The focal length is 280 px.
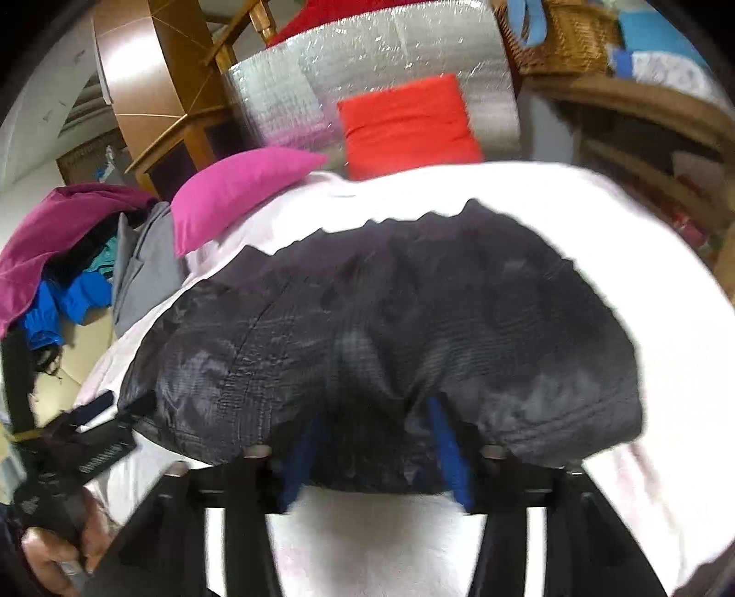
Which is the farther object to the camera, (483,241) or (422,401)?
(483,241)

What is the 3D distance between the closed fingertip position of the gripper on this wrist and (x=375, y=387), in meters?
0.028

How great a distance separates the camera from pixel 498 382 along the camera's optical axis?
139 mm

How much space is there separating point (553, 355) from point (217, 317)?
0.926 ft

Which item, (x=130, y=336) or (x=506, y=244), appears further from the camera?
(x=130, y=336)

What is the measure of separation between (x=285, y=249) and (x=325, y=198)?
27.6 centimetres

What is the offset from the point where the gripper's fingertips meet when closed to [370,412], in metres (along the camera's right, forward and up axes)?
(-0.002, 0.024, -0.013)

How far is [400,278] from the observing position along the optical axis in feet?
0.711

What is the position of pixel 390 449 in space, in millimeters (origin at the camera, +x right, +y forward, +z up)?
(10, 144, -70)

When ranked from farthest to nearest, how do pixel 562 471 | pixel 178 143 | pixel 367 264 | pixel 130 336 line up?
pixel 178 143, pixel 130 336, pixel 367 264, pixel 562 471

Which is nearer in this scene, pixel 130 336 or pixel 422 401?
pixel 422 401

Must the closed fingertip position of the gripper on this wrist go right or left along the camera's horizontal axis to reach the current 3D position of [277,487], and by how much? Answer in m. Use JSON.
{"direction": "left", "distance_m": 0.028}

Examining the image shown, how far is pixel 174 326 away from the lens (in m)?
0.304

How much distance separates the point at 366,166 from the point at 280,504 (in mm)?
818

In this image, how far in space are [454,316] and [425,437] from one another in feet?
0.254

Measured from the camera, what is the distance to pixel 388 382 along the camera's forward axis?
157 millimetres

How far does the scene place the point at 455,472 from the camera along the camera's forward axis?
0.246ft

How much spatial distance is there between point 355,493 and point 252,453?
124 mm

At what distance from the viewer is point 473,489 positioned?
63 mm

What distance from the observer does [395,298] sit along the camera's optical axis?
0.201 m

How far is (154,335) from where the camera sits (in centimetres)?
29.6

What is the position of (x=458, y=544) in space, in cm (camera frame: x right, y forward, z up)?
(5.3, 12.8, -13.6)

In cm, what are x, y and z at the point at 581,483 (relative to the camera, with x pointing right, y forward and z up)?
(5.9, 5.3, -4.5)

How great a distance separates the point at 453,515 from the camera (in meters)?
0.141

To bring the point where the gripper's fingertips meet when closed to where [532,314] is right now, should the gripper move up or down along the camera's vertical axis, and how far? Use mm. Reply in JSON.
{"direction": "up", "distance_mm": 42}

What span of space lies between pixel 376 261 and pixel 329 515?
0.208 meters

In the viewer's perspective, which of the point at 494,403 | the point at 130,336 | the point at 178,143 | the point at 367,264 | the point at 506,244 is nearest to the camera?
the point at 494,403
